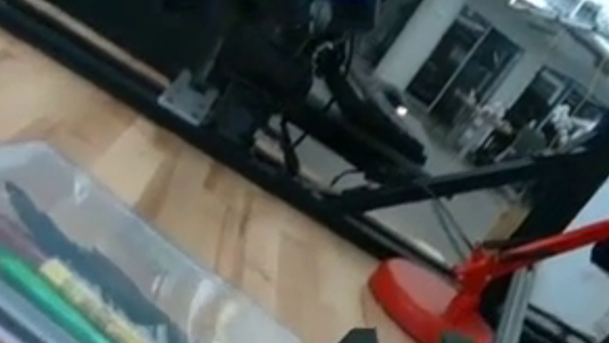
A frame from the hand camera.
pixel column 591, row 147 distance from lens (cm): 73.9
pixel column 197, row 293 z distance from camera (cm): 41.2
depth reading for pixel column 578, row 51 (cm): 372.1
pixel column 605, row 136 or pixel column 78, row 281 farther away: pixel column 605, row 136
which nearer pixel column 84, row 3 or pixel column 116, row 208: pixel column 116, row 208
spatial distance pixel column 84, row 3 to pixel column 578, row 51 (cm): 331.6
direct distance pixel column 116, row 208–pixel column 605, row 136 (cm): 54.1
